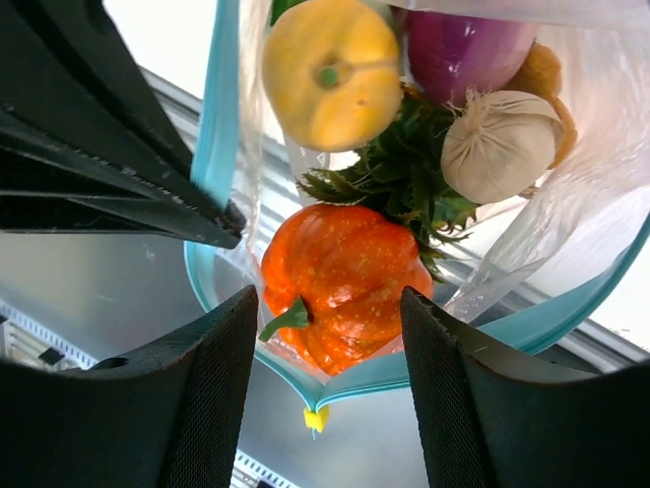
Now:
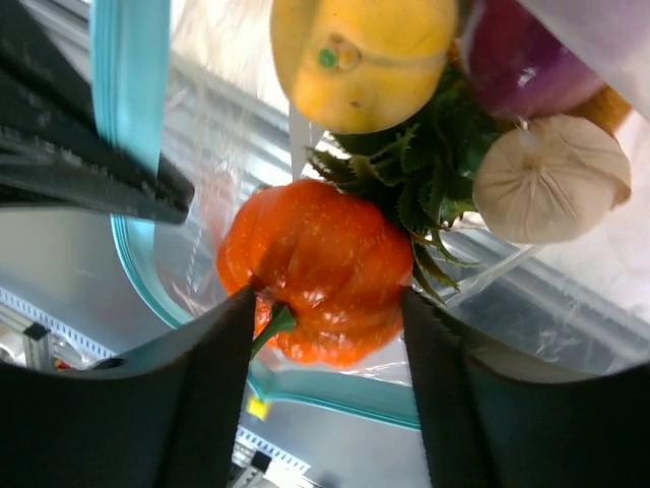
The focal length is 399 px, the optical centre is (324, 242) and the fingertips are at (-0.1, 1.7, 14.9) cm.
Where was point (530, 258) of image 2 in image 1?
[523, 283]
